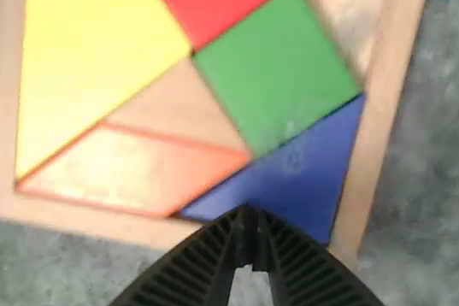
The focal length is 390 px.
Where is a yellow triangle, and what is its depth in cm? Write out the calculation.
Pixel: (95, 38)
Endpoints: (22, 63), (165, 71)
Apparent size = sqrt((165 - 22)^2 + (71 - 63)^2) = 143 px
Actual size ≈ 4.3 cm
Distance = focal length * actual size / apparent size = 390 * 4.3 / 143 = 11.7 cm
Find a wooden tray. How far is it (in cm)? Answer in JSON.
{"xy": [383, 105], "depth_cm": 11.4}
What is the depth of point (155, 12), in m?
0.112
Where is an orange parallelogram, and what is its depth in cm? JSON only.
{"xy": [129, 171], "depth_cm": 12.2}
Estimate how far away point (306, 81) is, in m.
0.113
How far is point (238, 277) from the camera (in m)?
0.135
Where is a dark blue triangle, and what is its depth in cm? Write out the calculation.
Pixel: (296, 179)
Endpoints: (270, 152), (327, 243)
Apparent size = sqrt((327 - 270)^2 + (243 - 152)^2) = 107 px
Actual size ≈ 3.4 cm
Distance = focal length * actual size / apparent size = 390 * 3.4 / 107 = 12.4 cm
